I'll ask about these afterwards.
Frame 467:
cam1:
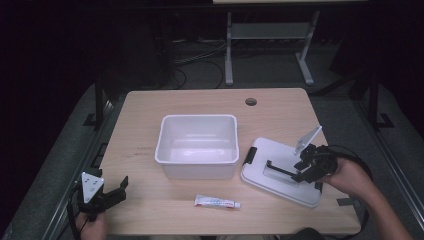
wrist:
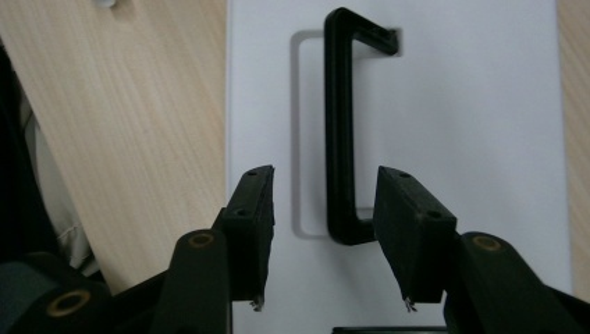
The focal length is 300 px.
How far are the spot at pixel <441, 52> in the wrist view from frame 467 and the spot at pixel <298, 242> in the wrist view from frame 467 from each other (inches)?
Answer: 5.0 inches
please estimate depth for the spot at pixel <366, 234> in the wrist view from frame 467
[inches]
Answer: 4.9 inches
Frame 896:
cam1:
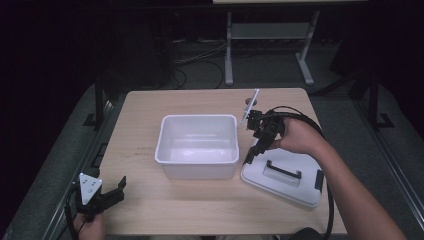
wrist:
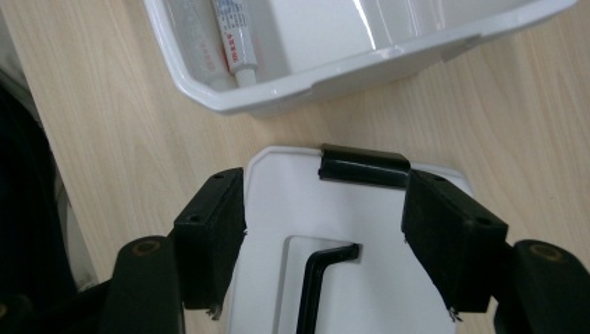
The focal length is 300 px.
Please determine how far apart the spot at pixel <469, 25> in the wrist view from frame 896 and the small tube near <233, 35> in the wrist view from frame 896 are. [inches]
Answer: 6.4 inches
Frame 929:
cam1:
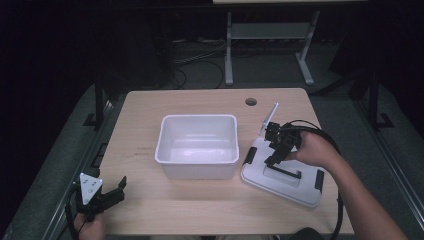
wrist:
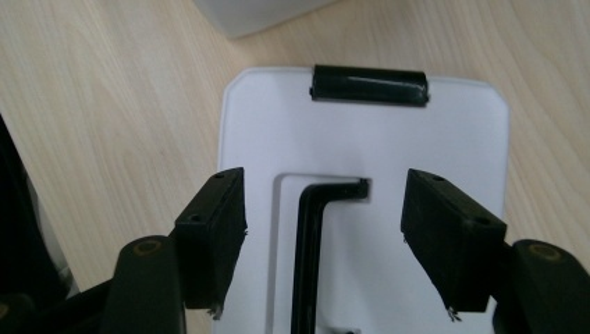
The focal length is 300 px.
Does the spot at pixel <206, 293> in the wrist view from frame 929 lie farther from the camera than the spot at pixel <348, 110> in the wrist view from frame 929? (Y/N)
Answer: N
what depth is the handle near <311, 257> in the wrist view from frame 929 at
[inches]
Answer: 6.9 inches
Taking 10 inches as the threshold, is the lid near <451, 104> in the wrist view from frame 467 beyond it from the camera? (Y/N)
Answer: N
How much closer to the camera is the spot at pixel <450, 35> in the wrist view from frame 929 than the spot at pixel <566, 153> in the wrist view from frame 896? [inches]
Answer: 2.1 inches
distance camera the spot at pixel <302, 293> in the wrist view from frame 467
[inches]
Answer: 6.3 inches
